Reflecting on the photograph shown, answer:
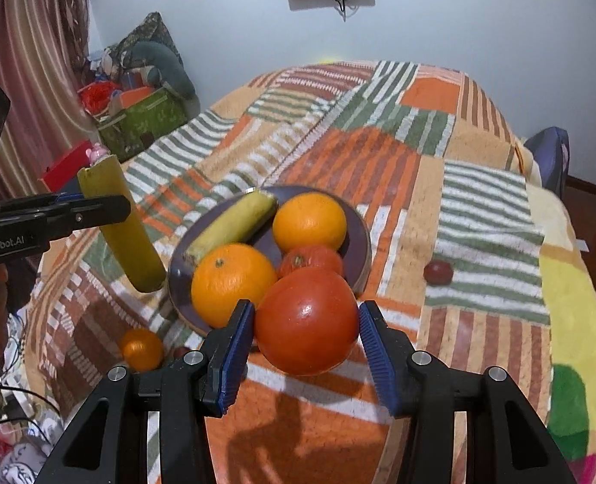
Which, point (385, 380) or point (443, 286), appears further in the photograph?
point (443, 286)

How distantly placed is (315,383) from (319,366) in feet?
0.241

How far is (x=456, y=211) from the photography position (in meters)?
0.252

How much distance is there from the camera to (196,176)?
1.253ft

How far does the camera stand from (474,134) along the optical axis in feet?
1.202

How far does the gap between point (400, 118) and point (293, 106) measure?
221 mm

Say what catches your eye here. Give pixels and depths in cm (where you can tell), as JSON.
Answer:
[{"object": "large tomato", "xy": [308, 319], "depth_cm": 10.2}, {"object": "smaller tomato", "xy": [310, 259]}, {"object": "plate", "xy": [361, 233], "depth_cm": 23.9}]

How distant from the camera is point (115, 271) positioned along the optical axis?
268 millimetres

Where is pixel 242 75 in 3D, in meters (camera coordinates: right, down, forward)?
(-0.326, -0.970, 1.307)

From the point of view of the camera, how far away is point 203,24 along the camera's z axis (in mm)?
1082

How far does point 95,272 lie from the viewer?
28.1cm

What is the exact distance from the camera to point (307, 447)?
0.422 feet

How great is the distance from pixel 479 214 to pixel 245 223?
0.837 feet

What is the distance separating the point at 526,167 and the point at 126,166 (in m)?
0.754

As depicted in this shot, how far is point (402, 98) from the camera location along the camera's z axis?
0.454 m

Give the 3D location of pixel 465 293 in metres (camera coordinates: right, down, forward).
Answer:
(0.145, 0.045, 0.196)

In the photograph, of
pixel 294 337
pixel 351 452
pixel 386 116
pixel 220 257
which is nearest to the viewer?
pixel 294 337

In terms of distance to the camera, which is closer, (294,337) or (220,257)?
(294,337)
